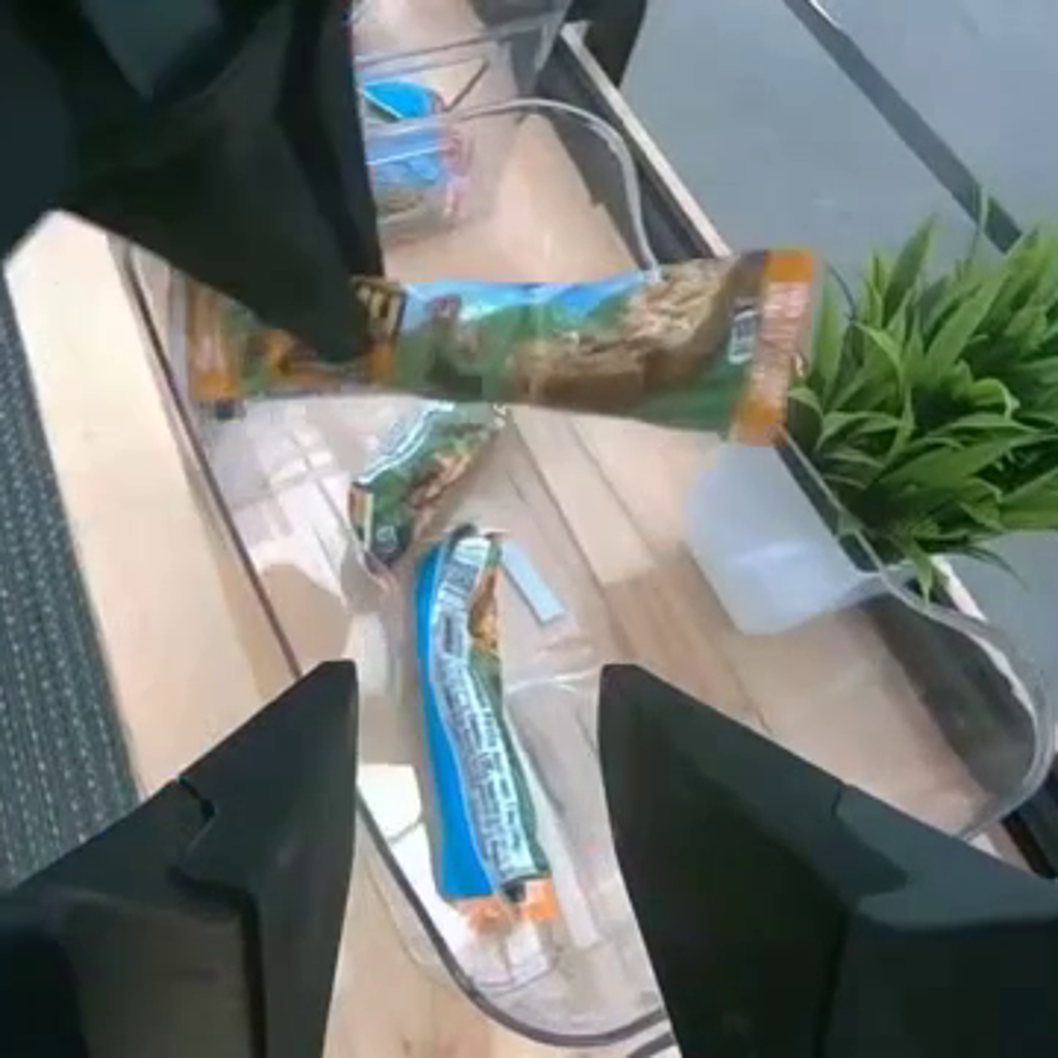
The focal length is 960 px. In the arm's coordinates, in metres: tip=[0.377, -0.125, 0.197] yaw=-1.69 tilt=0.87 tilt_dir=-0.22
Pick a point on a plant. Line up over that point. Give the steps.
Plant: at (991, 398)
Where the gripper would land: (339, 925)
Error right in the picture ≈ 0.154 m
Error up in the picture ≈ 0.114 m
Picture right, in the arm's axes = (cos(yaw), sin(yaw)) = (cos(-1.69), sin(-1.69)) = (-0.119, -0.993)
Picture up, in the arm's axes = (-sin(yaw), cos(yaw)) = (0.993, -0.119)
Move = error right × picture right + error up × picture up = 0.154 × (-0.119, -0.993) + 0.114 × (0.993, -0.119) = (0.095, -0.166) m
Goal = tip + move = (0.377, -0.125) + (0.095, -0.166) = (0.472, -0.291) m
Length of the move = √(0.095² + (-0.166)²) = 0.191 m
Lined up before the move (within 0.02 m)? 0.191 ≥ 0.02, so no
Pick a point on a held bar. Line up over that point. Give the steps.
Held bar: at (536, 324)
Where the gripper would land: (339, 925)
Error right in the picture ≈ 0.024 m
Error up in the picture ≈ 0.095 m
Picture right, in the arm's axes = (cos(yaw), sin(yaw)) = (cos(-1.69), sin(-1.69)) = (-0.119, -0.993)
Picture up, in the arm's axes = (-sin(yaw), cos(yaw)) = (0.993, -0.119)
Move = error right × picture right + error up × picture up = 0.024 × (-0.119, -0.993) + 0.095 × (0.993, -0.119) = (0.091, -0.035) m
Goal = tip + move = (0.377, -0.125) + (0.091, -0.035) = (0.468, -0.160) m
Length of the move = √(0.091² + (-0.035)²) = 0.097 m
Lined up before the move (within 0.02 m)? 0.097 ≥ 0.02, so no
